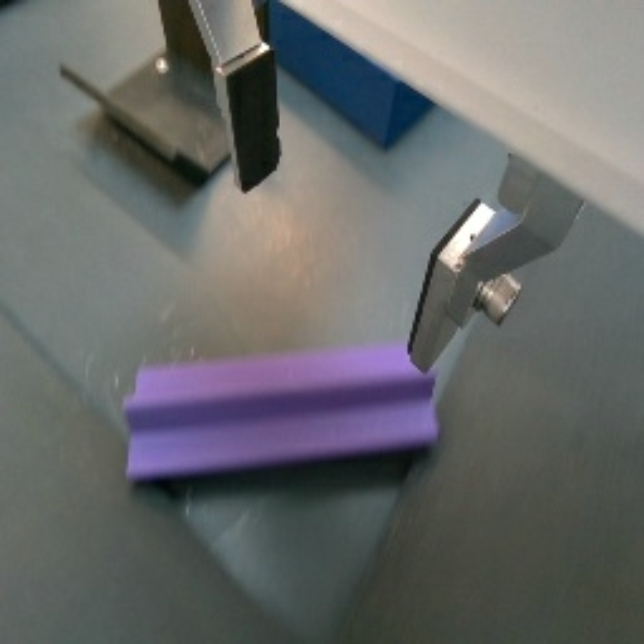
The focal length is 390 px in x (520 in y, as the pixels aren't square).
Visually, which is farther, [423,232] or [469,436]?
[423,232]

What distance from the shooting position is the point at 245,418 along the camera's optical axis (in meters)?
0.190

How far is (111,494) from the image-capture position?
0.576 feet

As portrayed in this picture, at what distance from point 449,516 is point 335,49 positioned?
0.897ft

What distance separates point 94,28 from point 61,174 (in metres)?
0.158

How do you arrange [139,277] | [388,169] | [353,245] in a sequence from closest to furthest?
[139,277]
[353,245]
[388,169]

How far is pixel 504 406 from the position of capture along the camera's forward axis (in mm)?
192

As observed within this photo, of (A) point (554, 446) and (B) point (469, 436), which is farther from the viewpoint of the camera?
(B) point (469, 436)

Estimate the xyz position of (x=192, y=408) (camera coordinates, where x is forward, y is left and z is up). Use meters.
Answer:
(0.185, 0.058, -0.031)

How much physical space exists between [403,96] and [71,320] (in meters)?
0.266

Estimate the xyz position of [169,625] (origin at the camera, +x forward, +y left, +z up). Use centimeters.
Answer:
(14.7, 5.5, -8.6)

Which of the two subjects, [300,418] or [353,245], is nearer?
[300,418]

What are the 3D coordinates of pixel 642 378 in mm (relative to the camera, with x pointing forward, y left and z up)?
(156, -132, -17)

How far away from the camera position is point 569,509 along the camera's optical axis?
5.63 inches

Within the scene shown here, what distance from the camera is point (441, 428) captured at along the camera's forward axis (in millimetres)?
209

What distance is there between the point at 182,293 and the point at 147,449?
0.094 metres

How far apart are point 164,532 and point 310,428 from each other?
0.074 m

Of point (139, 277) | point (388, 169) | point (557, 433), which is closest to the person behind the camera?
point (557, 433)

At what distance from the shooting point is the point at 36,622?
0.418 feet

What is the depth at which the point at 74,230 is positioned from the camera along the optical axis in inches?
10.72

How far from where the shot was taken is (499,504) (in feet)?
0.531

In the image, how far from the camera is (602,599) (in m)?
0.121

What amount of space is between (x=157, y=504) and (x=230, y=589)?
46 millimetres
